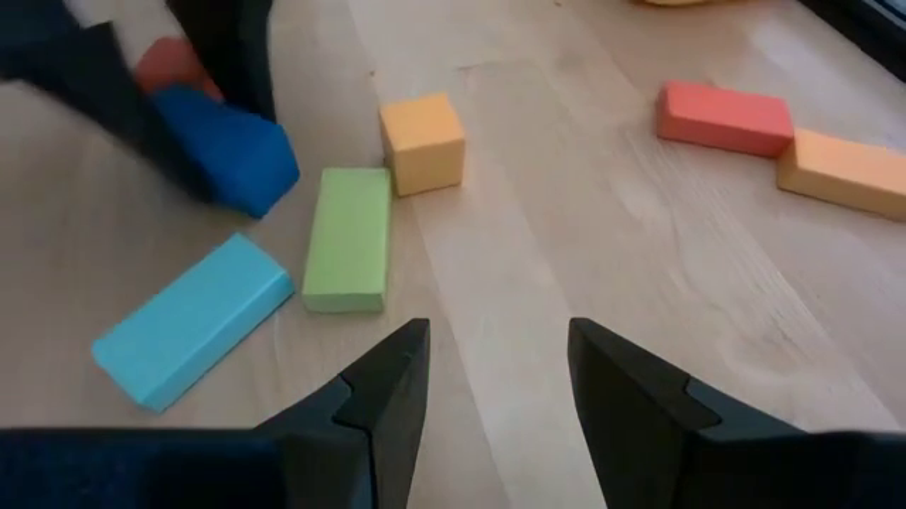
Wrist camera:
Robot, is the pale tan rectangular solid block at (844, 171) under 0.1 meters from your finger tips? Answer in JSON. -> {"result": false}
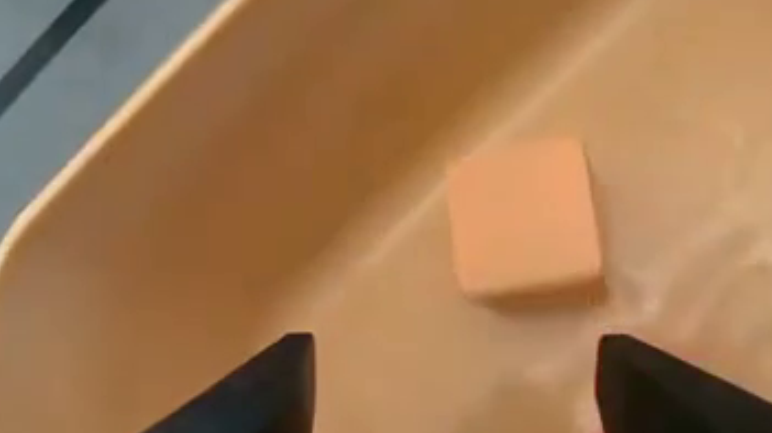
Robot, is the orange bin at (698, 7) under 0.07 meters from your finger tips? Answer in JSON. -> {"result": false}
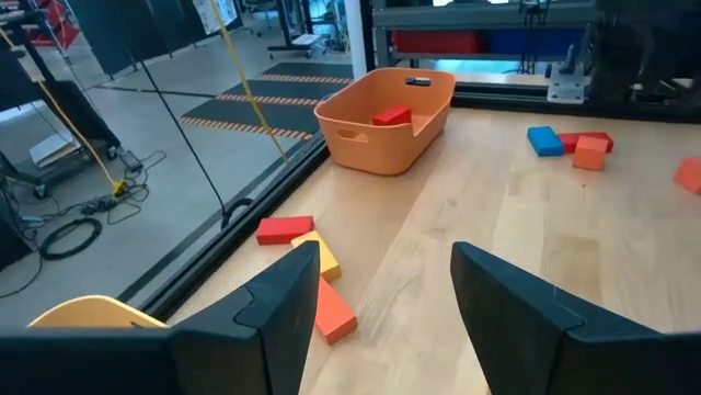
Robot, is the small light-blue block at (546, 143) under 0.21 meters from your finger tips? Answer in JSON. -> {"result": false}
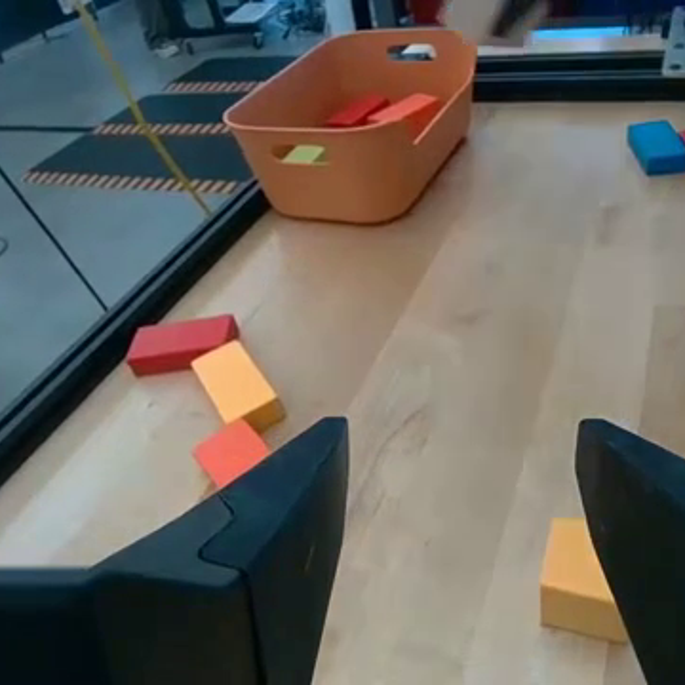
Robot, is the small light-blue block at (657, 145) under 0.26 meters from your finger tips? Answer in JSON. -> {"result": false}
